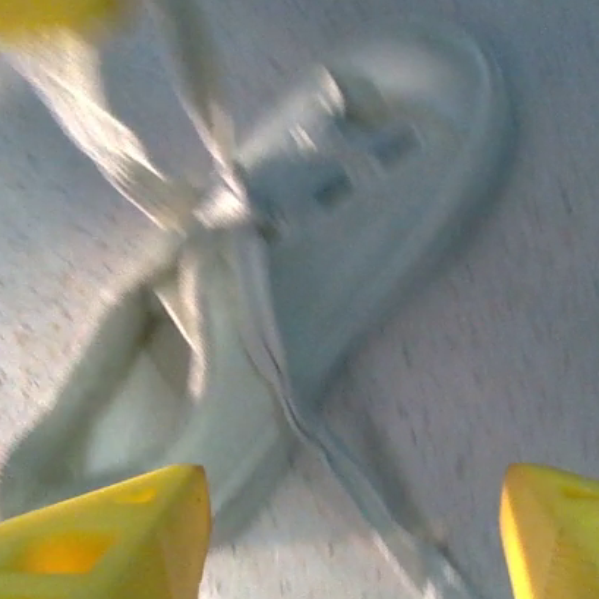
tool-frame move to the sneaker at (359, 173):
Right 0 centimeters, up 2 centimeters and forward 13 centimeters.
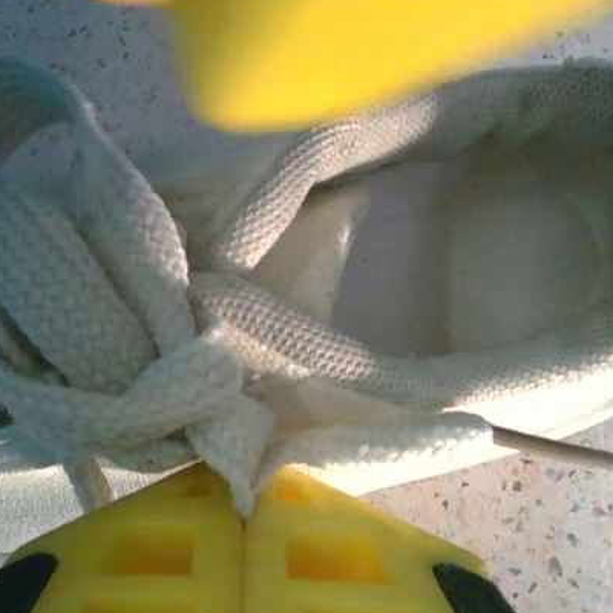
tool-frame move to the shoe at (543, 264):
Right 7 centimeters, up 1 centimeter and forward 6 centimeters.
